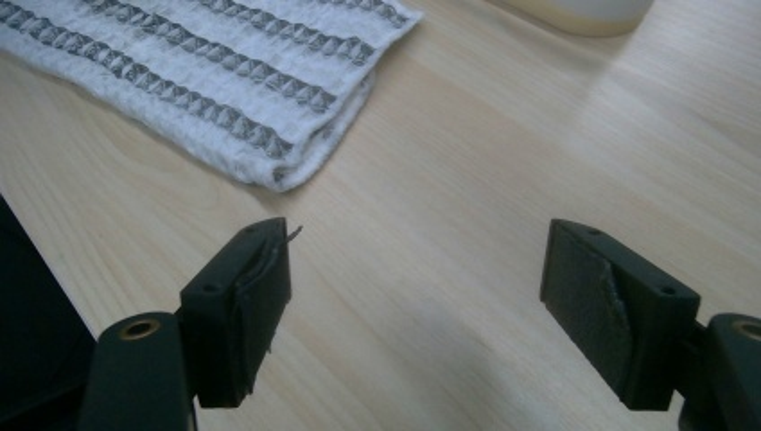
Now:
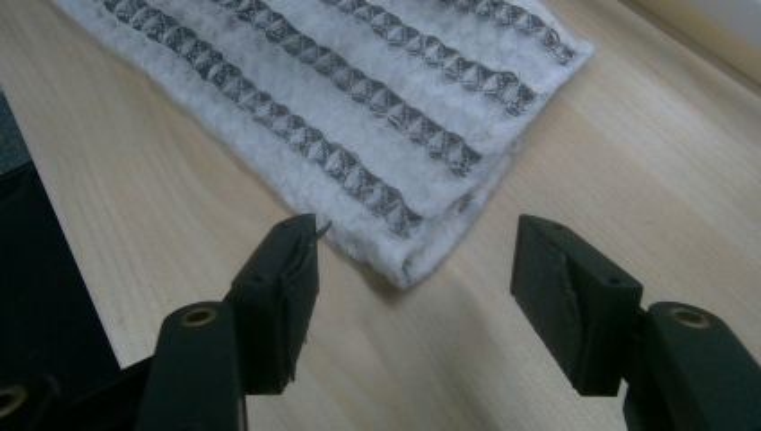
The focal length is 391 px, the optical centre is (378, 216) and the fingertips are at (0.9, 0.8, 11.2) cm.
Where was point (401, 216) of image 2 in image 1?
[277, 146]
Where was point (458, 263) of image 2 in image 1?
[327, 175]
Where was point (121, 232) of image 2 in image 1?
[57, 196]
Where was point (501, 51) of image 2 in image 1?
[350, 24]
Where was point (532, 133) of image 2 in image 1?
[380, 80]
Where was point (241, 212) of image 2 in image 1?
[155, 168]
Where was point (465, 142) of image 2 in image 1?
[324, 90]
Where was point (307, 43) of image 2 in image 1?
[202, 42]
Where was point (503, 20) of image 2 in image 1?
[352, 4]
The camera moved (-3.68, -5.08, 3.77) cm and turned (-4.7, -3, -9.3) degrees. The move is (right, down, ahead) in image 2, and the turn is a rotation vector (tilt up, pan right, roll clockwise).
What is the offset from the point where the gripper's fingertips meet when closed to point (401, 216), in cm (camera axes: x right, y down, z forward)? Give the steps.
Match in image 1: (277, 146)
Lens distortion: small
With the camera's turn undone = (277, 146) rotated by (4.7, 3, 9.3) degrees = (312, 99)
Shift in y = 99 − 216 = -117 px
Pixels from centre = 99 − 216 = -117 px
Depth = (focal length × move down − pixels from centre × move ahead) / shift = (391 × (-5.08) − (-117) × 3.77) / (-117) = (-1986.28 − (-441.09)) / (-117) = -1545.19 / (-117) = 13.2 cm
Right of the camera = (x − centre x) × depth / focal length = (401 − 378) × 13.2 / 391 = 0.8 cm
Down from the camera = (y − centre y) × depth / focal length = (216 − 216) × 13.2 / 391 = 0.0 cm
Offset = (right, down, depth) − fingertips = (0.8, 0.0, 13.2) − (0.9, 0.8, 11.2) = (-0.1, -0.8, 2.0) cm
If I closed now, would that point be between the fingertips? no
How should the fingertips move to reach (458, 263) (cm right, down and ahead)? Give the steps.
Match in image 1: (327, 175)
Lens distortion: small
With the camera's turn undone = (327, 175) rotated by (4.7, 3, 9.3) degrees = (357, 136)
Shift in y = 136 − 263 = -127 px
Pixels from centre = 136 − 216 = -80 px
Depth = (focal length × move down − pixels from centre × move ahead) / shift = (391 × (-5.08) − (-80) × 3.77) / (-127) = (-1986.28 − (-301.6)) / (-127) = -1684.68 / (-127) = 13.3 cm
Right of the camera = (x − centre x) × depth / focal length = (458 − 378) × 13.3 / 391 = 2.7 cm
Down from the camera = (y − centre y) × depth / focal length = (263 − 216) × 13.3 / 391 = 1.6 cm
Offset = (right, down, depth) − fingertips = (2.7, 1.6, 13.3) − (0.9, 0.8, 11.2) = (1.8, 0.8, 2.1) cm
If I closed now, would that point be between the fingertips? no
